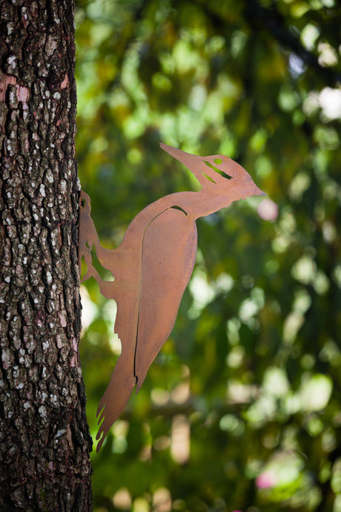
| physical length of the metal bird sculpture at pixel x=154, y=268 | 32.5 centimetres. |
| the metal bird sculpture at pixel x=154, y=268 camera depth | 71.4 centimetres. |
